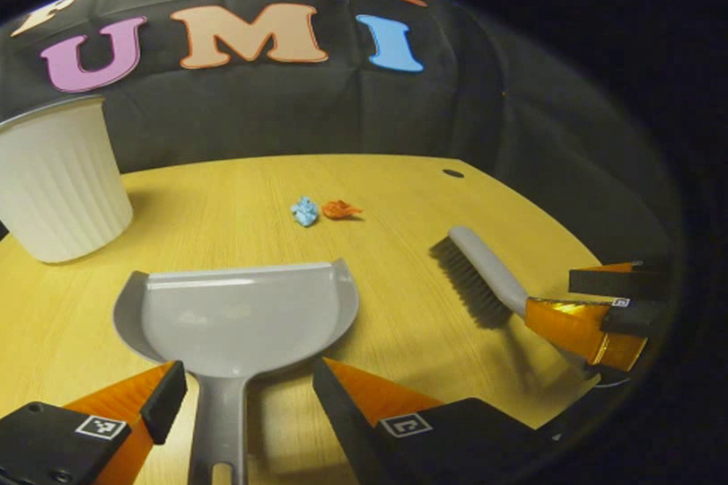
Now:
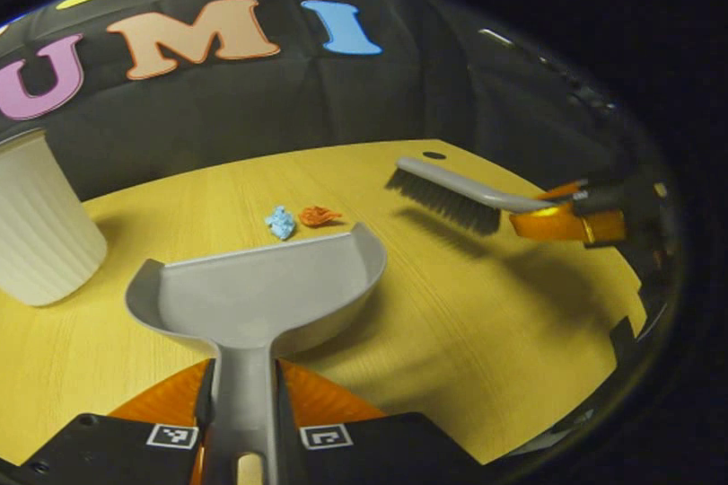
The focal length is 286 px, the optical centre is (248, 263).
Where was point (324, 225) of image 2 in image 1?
[344, 219]
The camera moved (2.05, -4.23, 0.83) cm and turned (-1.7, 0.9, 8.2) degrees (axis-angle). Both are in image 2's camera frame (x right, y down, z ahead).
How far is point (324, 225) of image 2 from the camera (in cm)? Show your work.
In image 1: (344, 219)
Lens distortion: too large to triangulate
Depth: about 37.5 cm
